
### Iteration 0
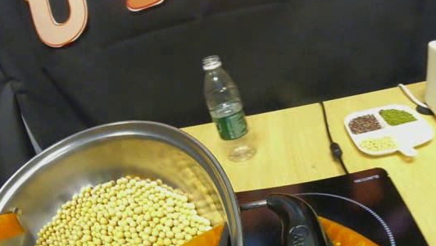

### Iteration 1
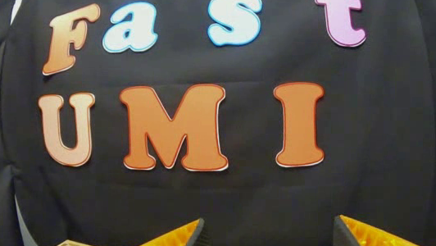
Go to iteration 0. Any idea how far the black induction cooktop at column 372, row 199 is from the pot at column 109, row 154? 0.309 meters
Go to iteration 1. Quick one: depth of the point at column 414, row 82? 0.750 meters
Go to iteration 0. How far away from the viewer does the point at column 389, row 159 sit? 0.365 meters
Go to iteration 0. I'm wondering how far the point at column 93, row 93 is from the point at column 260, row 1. 0.623 meters
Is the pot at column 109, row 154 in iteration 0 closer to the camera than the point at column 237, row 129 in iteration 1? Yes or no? yes
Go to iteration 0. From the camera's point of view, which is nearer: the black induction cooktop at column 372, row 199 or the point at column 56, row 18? the black induction cooktop at column 372, row 199
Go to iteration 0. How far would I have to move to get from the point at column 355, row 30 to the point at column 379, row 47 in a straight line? 0.091 meters
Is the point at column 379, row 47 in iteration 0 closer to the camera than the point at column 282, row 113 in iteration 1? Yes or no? yes
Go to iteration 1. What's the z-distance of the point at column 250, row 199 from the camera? 0.829 meters
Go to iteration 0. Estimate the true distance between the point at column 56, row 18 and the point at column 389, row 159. 1.001 meters
